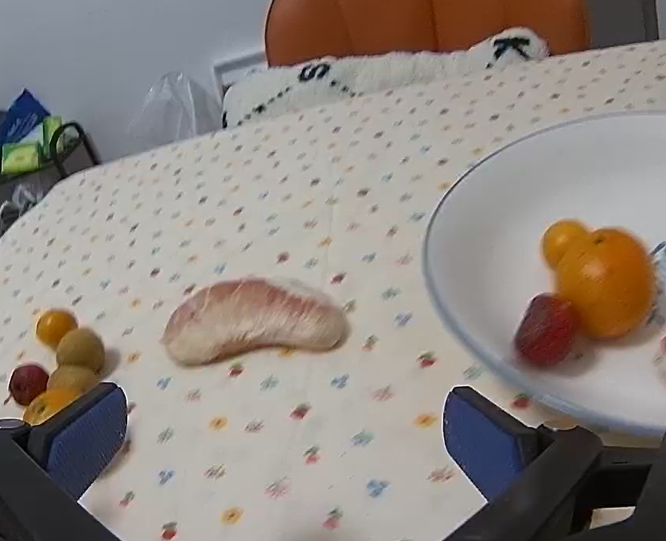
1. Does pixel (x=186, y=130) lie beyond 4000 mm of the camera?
nope
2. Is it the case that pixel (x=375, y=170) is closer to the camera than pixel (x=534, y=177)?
nope
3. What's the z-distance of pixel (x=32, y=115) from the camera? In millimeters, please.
1743
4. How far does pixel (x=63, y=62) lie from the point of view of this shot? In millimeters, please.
1703
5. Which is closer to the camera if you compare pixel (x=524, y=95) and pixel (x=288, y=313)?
pixel (x=288, y=313)
